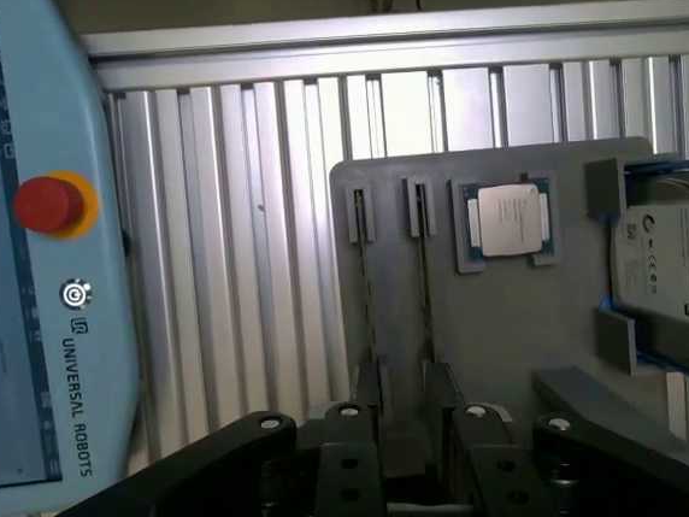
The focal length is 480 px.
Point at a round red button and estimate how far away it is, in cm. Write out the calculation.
Pixel: (47, 203)
Opposite edges: (48, 177), (48, 233)
Apparent size = 233 − 177 = 56 px
Physical size ≈ 2.8 cm
Depth = focal length × physical size / apparent size = 480 × 2.8 / 56 = 24.0 cm
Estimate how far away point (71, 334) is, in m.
0.261
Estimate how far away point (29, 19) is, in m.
0.251
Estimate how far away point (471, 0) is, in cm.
114.1
